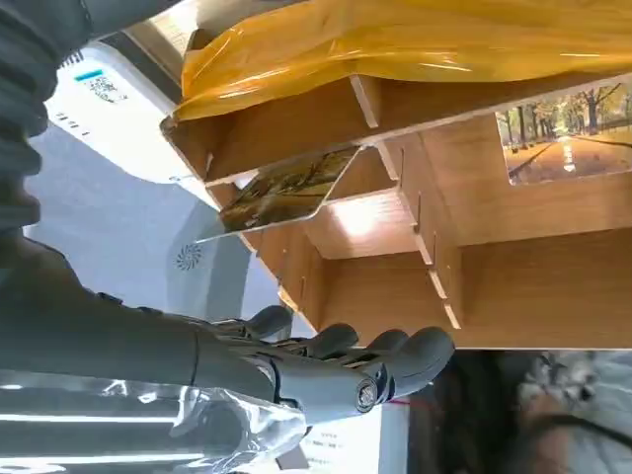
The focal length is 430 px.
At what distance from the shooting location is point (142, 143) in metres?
0.282

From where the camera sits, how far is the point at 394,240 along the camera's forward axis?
0.890 feet

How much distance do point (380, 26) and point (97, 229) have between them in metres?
2.880

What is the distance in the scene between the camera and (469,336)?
23.2 centimetres

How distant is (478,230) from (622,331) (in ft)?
0.278

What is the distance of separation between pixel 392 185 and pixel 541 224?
0.102 metres

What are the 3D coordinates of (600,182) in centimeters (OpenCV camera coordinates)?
(13.6, -2.6, 20.0)

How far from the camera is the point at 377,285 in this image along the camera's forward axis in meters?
0.276

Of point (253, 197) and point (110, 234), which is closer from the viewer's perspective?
point (253, 197)

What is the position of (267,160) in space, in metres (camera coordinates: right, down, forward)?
(-0.022, -0.035, 0.195)

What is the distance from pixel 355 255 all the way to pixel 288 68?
154 mm

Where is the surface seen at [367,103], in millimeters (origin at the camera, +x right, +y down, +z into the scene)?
(19, -50, 158)

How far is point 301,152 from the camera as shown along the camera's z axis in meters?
0.184

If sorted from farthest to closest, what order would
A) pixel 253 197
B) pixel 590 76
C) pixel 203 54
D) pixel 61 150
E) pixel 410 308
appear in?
pixel 61 150 > pixel 410 308 > pixel 203 54 > pixel 253 197 > pixel 590 76

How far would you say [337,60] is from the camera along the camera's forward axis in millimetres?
155

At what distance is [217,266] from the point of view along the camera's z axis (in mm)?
1340

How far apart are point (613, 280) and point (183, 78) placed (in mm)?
235

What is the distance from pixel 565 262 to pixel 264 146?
166 millimetres

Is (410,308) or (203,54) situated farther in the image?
(410,308)

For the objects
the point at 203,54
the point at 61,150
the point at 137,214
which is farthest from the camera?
the point at 137,214

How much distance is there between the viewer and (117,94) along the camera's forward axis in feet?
0.786

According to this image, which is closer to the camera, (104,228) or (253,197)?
(253,197)

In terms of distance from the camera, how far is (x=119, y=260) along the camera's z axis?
10.345ft
